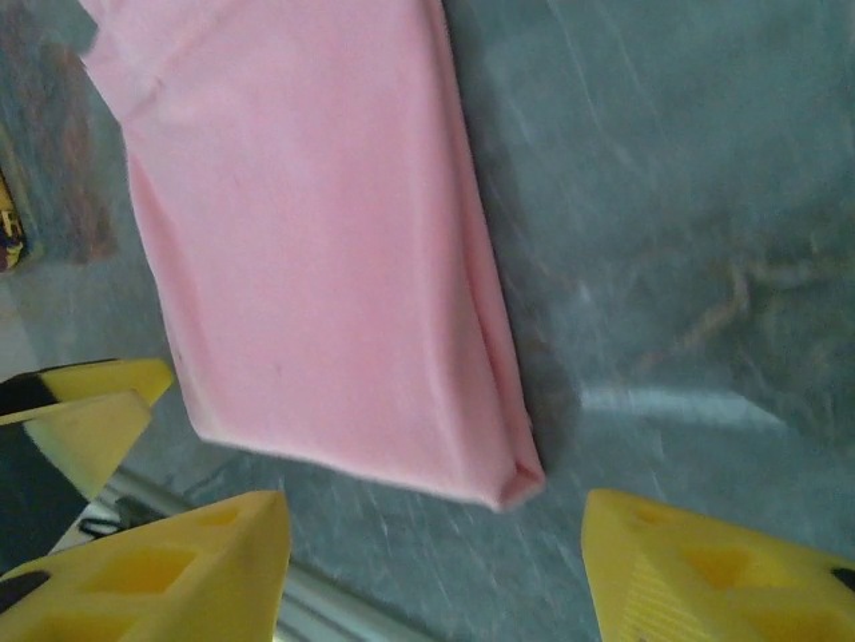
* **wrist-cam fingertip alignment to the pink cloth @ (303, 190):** 0.04 metres left, then 0.04 metres up
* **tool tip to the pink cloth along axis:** 0.10 metres
